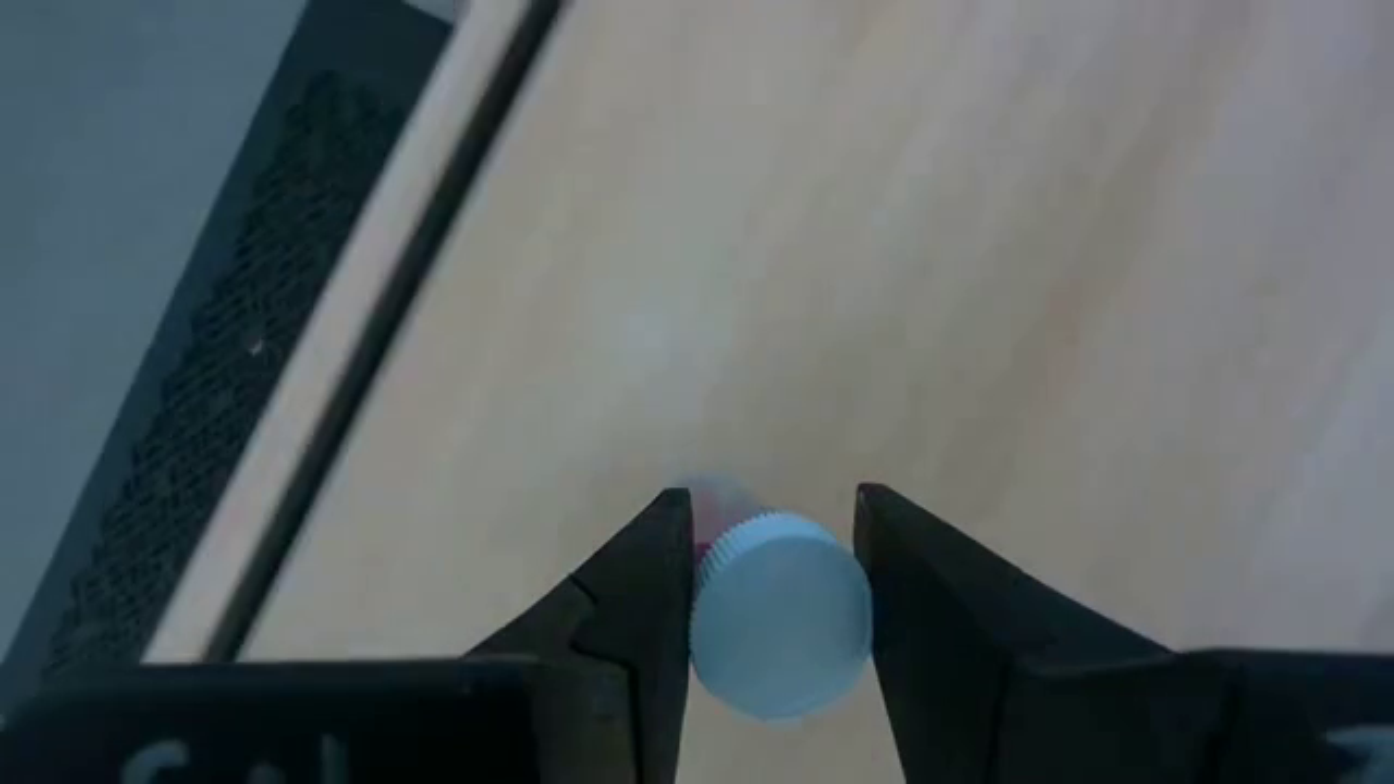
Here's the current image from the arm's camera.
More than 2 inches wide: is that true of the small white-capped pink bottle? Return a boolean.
false
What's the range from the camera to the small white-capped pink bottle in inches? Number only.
3.7
